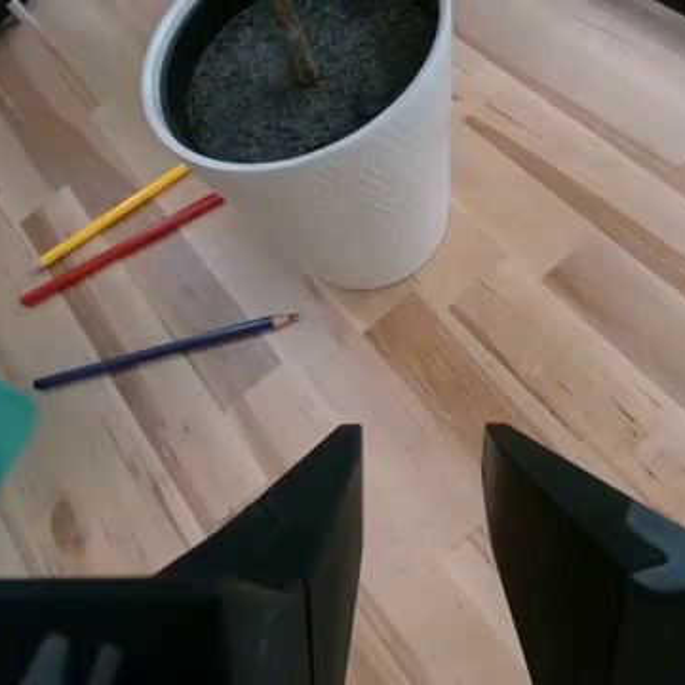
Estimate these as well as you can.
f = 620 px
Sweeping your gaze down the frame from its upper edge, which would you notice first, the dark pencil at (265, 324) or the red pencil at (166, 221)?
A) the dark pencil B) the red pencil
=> B
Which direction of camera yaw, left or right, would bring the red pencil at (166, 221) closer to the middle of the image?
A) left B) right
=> A
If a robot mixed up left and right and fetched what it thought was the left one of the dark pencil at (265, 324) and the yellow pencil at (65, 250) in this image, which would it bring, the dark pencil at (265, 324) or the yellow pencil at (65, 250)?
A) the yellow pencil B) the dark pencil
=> B
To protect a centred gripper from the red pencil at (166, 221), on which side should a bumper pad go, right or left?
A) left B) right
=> A
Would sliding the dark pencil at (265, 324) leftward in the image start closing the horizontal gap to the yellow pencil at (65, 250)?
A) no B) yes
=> B
